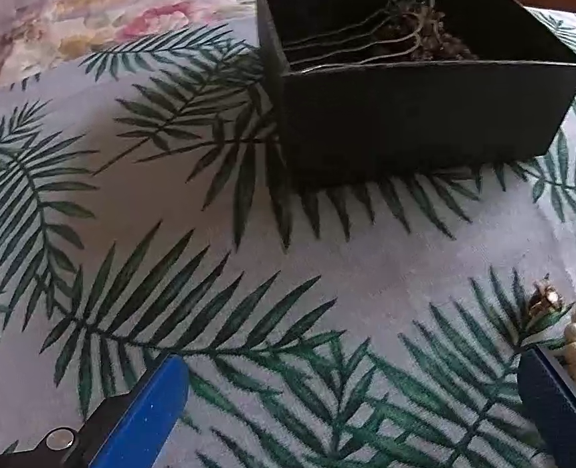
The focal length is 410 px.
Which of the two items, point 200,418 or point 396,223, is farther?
point 396,223

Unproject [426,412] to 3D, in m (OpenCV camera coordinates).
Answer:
(0.042, 0.056, 0.115)

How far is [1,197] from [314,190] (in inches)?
6.56

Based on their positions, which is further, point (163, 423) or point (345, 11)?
point (345, 11)

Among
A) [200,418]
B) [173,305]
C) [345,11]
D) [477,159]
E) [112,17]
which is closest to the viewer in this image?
[200,418]

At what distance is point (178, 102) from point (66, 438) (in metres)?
0.18

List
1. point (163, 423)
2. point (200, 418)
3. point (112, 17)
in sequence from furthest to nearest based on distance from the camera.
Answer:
point (112, 17), point (200, 418), point (163, 423)

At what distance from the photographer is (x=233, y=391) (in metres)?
0.12

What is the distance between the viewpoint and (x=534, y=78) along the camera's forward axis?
0.13 metres

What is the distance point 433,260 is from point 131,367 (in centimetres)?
11.5

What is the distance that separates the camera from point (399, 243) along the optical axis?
150 millimetres

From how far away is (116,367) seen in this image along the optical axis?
13.0cm

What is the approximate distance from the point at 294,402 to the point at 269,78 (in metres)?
0.14

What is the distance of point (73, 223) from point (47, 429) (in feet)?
0.29

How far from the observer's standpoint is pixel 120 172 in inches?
7.15

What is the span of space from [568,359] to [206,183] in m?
0.16

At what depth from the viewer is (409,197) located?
0.16 m

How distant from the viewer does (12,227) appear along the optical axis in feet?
0.55

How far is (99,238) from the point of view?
161 millimetres

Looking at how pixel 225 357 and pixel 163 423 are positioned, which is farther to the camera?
pixel 225 357

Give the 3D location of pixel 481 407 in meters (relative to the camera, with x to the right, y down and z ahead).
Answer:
(0.060, 0.056, 0.113)

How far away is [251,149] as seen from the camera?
18.3 centimetres

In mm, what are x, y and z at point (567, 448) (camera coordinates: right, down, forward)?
(60, 49, 67)
